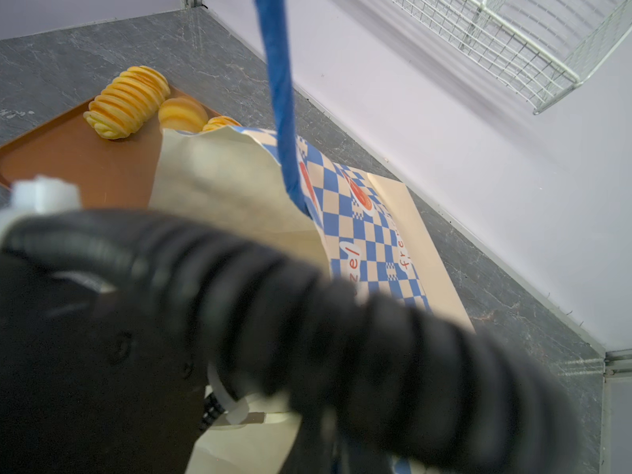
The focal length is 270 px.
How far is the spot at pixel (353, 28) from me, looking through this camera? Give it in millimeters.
469 millimeters

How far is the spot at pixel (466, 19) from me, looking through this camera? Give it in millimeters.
242 millimeters

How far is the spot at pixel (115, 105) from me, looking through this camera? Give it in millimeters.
400 millimeters

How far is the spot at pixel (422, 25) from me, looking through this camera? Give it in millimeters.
400 millimeters

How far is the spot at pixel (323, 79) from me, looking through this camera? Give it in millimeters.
566 millimeters

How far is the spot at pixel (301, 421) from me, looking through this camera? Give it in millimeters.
69 millimeters

